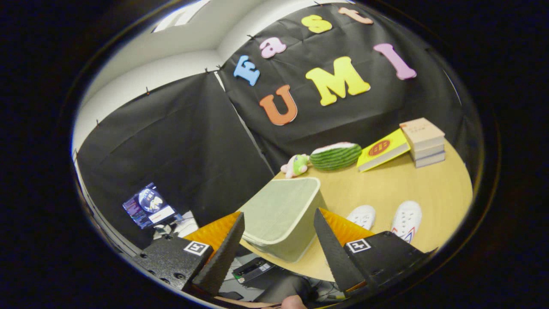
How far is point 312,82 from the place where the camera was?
81.8 cm

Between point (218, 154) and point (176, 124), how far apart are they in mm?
570

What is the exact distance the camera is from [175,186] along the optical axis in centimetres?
100.1

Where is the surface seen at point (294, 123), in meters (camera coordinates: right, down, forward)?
(0.122, -0.319, 1.044)

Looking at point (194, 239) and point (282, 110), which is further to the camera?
point (282, 110)

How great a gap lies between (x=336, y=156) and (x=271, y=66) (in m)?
0.992

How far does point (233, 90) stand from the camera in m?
1.330

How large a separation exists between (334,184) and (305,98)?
70.3cm

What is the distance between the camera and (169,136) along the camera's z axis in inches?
39.92

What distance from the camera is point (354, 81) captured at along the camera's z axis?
64.0 centimetres

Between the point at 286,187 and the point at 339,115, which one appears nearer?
the point at 286,187

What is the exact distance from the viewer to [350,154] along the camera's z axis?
2.105ft

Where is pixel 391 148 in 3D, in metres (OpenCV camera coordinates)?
(0.473, -0.057, 0.452)

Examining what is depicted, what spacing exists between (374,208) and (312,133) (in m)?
0.754

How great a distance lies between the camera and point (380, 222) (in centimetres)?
28.6

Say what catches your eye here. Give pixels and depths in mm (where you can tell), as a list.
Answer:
- yellow book [382,150]: 501 mm
- watermelon-slice plush [336,155]: 661 mm
- lit screen [149,206]
- person [294,302]

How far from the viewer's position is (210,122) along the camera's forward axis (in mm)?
1240

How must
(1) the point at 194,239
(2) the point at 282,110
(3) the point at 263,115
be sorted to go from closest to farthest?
(1) the point at 194,239
(2) the point at 282,110
(3) the point at 263,115
